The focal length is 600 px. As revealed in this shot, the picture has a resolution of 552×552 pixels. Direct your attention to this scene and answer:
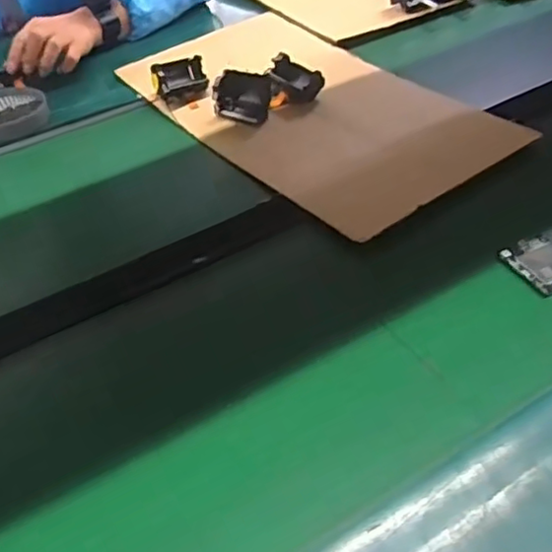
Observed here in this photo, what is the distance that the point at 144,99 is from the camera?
84.8 centimetres

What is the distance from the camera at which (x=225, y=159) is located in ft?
2.440

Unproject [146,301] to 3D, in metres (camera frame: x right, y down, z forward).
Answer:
(-0.146, 0.029, 0.666)

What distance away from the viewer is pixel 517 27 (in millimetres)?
1049

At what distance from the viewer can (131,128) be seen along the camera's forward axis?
32.13 inches

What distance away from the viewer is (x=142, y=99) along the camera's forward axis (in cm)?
85.1

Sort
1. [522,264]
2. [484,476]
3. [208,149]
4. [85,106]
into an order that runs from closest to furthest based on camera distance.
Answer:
[484,476] → [522,264] → [208,149] → [85,106]

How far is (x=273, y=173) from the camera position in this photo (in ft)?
2.337

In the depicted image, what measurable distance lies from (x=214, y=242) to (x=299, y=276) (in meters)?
0.100

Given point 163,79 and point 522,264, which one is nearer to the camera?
point 522,264

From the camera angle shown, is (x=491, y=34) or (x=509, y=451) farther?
(x=491, y=34)

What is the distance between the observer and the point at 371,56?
104.9cm

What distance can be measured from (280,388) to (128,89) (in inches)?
22.02

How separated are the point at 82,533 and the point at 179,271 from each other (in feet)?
1.021

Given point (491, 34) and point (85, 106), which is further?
point (491, 34)

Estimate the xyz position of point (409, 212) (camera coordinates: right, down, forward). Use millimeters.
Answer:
(138, -64, 651)

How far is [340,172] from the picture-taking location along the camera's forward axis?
2.282 ft

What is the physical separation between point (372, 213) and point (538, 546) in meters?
0.357

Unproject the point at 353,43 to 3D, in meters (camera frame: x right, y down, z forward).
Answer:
(0.123, -0.376, 1.037)

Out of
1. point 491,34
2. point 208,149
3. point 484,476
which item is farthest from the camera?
point 491,34

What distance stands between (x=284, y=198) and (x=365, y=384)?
0.249 metres

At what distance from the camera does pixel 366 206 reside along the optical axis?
654 mm

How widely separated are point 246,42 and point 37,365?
0.580 m
